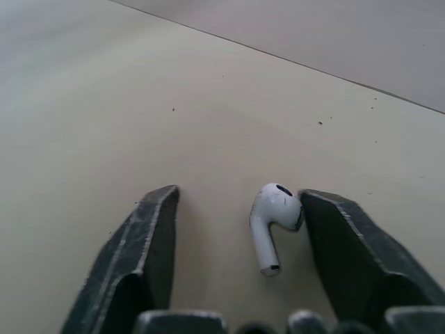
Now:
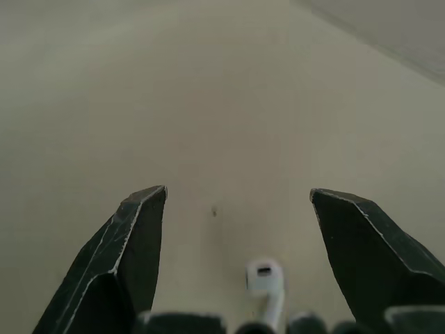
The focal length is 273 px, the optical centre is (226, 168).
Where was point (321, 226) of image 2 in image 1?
on the gripper
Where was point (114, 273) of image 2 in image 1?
on the gripper
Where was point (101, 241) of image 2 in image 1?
on the gripper
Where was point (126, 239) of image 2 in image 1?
on the gripper
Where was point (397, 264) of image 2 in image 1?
on the gripper
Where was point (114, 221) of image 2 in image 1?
on the gripper
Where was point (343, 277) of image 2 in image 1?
on the gripper
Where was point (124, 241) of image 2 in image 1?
on the gripper
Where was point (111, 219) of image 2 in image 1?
on the gripper
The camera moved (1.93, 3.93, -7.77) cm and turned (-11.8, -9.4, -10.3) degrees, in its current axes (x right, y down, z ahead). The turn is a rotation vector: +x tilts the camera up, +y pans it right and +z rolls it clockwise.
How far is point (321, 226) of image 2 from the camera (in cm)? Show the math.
Match in image 1: it moves with the camera, so can't triangulate
Depth ≈ 9.4 cm
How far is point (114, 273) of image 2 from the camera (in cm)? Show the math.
Match in image 1: it moves with the camera, so can't triangulate
Depth ≈ 5.8 cm
